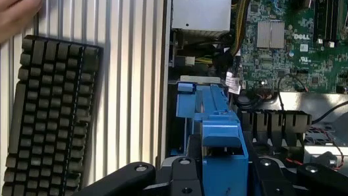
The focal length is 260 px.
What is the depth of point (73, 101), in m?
0.41
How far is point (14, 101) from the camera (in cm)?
40.9
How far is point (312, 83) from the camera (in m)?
0.44
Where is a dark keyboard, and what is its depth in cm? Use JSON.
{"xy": [48, 120], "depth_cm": 41.4}
